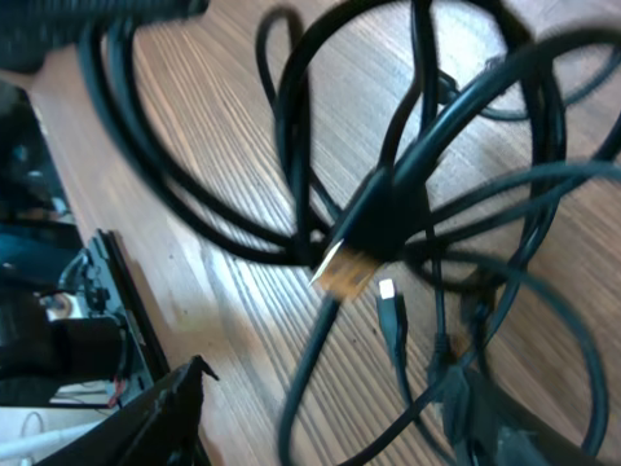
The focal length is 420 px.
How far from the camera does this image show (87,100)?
0.605 metres

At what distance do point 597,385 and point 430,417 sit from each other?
0.330 ft

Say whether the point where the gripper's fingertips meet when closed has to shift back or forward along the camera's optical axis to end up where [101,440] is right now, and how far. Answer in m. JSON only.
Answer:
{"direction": "back", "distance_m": 0.033}

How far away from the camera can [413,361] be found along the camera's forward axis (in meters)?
0.284

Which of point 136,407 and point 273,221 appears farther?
point 273,221

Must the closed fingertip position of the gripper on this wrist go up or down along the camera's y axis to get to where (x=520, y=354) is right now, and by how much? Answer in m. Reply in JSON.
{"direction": "down", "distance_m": 0.038}

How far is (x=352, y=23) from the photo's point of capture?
1.151 ft

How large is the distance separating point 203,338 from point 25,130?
209.2 cm

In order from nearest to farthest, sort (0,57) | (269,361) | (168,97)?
(0,57) < (269,361) < (168,97)

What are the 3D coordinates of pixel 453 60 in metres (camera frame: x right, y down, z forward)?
(0.103, -0.124, 0.296)

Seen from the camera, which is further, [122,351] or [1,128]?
[1,128]

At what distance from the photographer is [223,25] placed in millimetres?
452

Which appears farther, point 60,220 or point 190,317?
point 60,220

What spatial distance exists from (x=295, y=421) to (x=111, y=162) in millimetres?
400

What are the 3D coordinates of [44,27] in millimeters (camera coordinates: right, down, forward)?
(-59, -46, 95)

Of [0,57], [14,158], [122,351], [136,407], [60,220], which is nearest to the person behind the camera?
[136,407]

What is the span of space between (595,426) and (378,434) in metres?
0.134

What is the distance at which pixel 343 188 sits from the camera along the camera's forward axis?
335 mm

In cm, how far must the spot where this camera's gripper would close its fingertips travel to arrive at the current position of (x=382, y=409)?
22.2

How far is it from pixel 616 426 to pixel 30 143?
2.337 meters

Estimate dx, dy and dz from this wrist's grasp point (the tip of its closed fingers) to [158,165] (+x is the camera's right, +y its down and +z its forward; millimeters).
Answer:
(-43, -52, 16)

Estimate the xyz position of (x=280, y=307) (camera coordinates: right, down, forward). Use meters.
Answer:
(-0.025, 0.063, 0.356)

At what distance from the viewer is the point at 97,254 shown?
49.3 centimetres

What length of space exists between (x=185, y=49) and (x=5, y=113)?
204.4 centimetres

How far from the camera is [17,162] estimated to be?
6.459 ft

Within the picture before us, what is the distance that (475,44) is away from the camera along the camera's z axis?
0.288 m

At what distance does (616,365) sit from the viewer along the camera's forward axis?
0.219m
